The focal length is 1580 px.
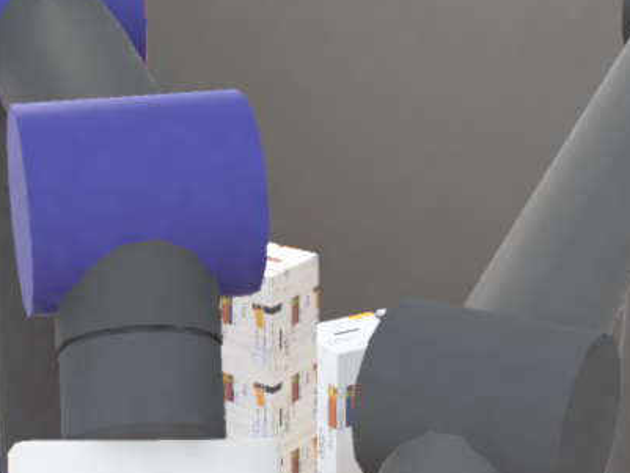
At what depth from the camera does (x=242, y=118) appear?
71.2cm

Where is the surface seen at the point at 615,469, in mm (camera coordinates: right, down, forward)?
(189, 147, 1001)

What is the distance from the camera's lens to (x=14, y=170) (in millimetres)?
724

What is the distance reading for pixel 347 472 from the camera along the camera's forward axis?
1.314 m

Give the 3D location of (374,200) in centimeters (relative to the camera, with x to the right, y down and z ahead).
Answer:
(7.0, -4.2, 185.1)

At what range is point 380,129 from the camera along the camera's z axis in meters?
1.815

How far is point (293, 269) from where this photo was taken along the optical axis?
1068 mm

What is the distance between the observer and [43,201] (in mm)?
675

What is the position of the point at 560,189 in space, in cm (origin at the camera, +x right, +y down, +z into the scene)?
(11.4, -2.2, 73.9)

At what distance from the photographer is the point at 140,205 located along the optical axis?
68.7 centimetres

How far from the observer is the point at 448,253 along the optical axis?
1751mm

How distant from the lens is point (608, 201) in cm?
73.0
